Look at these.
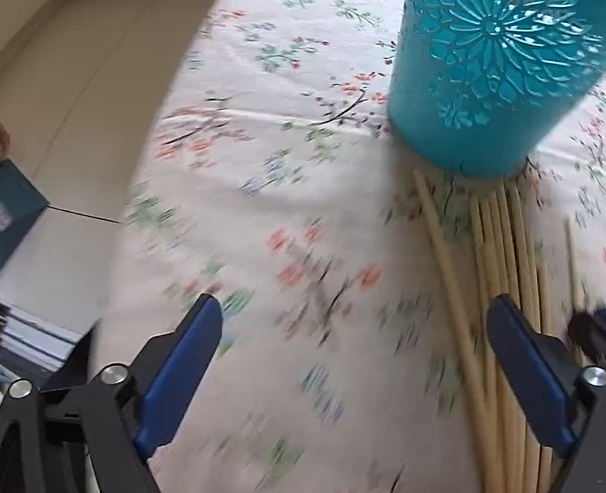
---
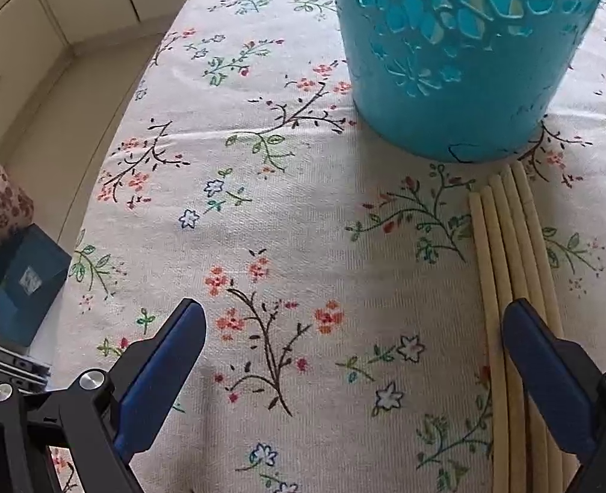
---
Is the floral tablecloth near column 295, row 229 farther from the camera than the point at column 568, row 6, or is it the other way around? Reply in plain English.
I think the floral tablecloth near column 295, row 229.

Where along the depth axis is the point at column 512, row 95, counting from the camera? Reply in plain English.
Maybe 10.6 centimeters.

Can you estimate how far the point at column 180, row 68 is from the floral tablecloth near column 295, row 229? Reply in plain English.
Just about 14.2 centimeters.

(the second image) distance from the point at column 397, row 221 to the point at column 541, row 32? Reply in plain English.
I get 8.7 centimeters.

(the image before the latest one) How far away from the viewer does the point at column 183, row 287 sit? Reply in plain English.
Depth: 16.4 centimeters.

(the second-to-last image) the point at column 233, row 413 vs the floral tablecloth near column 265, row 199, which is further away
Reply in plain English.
The floral tablecloth near column 265, row 199 sits farther back.

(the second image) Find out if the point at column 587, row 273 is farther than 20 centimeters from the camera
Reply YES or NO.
NO

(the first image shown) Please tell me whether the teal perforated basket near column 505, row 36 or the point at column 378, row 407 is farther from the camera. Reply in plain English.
The farther one is the point at column 378, row 407.

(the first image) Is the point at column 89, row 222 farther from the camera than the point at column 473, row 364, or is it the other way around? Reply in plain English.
the point at column 89, row 222

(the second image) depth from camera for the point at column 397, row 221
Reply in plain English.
Roughly 13.9 centimeters from the viewpoint.

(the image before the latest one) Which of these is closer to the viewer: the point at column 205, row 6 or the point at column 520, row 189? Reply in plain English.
That would be the point at column 520, row 189.

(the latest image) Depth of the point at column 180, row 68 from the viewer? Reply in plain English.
About 20.6 centimeters from the camera.

